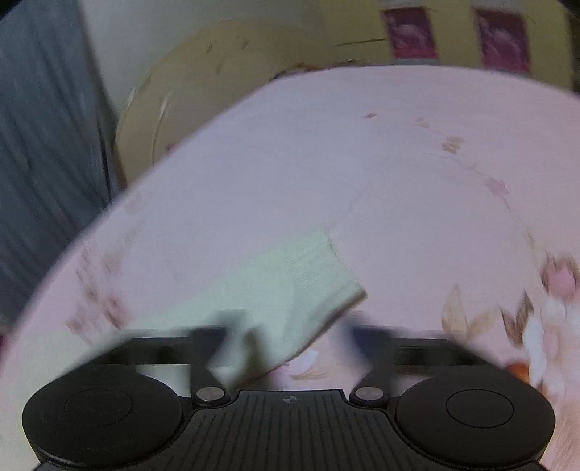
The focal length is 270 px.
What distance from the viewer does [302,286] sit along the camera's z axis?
0.731 feet

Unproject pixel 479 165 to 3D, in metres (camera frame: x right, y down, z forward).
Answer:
(0.207, -0.094, 0.232)

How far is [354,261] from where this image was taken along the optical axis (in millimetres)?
220

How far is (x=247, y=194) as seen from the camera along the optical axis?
0.343m

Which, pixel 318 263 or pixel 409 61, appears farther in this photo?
pixel 409 61

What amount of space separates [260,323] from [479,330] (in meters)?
0.166

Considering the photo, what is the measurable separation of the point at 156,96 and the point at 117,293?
1417 millimetres

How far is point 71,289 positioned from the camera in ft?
1.275

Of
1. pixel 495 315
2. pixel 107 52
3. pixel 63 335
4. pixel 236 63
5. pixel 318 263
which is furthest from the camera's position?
pixel 236 63

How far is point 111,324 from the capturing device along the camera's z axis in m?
0.287

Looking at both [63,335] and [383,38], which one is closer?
[63,335]

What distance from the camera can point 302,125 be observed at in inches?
16.73

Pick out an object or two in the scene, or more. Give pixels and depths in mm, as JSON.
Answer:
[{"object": "ribbed cuff", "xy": [319, 268], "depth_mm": 228}]

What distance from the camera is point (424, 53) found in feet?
4.792

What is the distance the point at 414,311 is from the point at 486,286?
0.060 m

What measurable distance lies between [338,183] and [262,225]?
0.095 m

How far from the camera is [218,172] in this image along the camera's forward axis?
0.421 m

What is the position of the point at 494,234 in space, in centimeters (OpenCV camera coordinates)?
(17.1, -1.4, 17.9)
